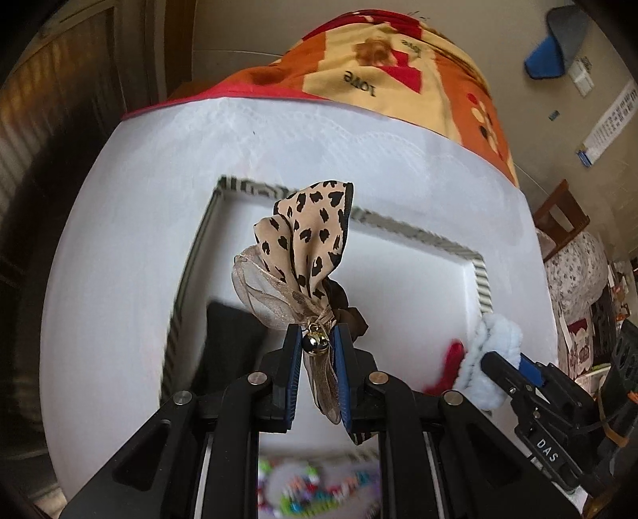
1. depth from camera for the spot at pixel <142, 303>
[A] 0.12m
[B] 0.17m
[B]
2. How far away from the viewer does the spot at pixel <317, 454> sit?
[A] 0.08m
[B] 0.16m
[B]
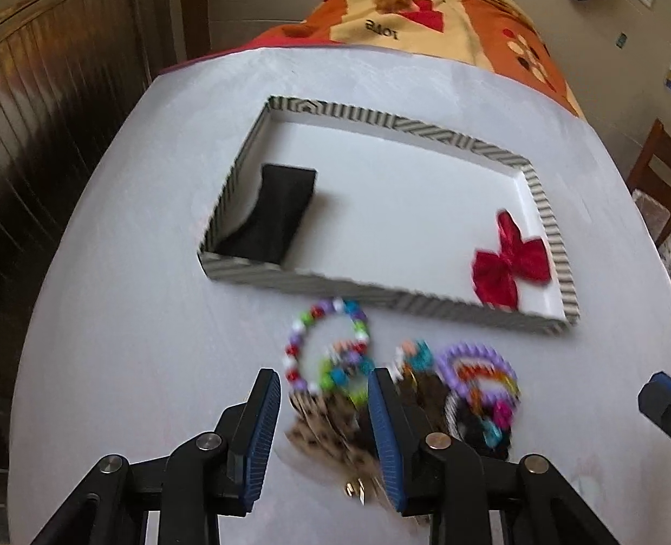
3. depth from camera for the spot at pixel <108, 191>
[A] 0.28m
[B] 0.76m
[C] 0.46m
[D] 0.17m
[A]
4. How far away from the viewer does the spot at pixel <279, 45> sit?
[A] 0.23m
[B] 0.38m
[B]
